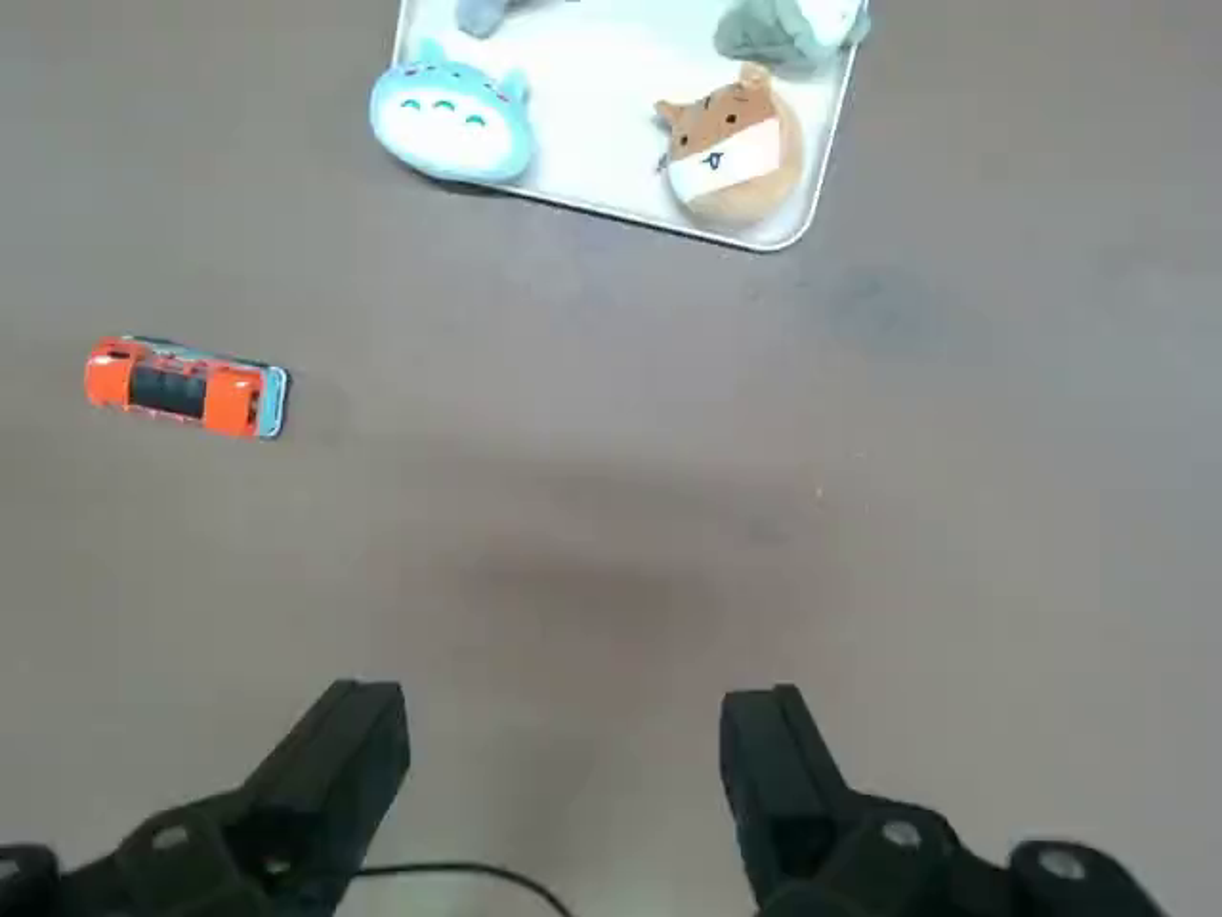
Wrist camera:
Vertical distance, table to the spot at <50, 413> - 0.0 inches
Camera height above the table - 21.6 inches
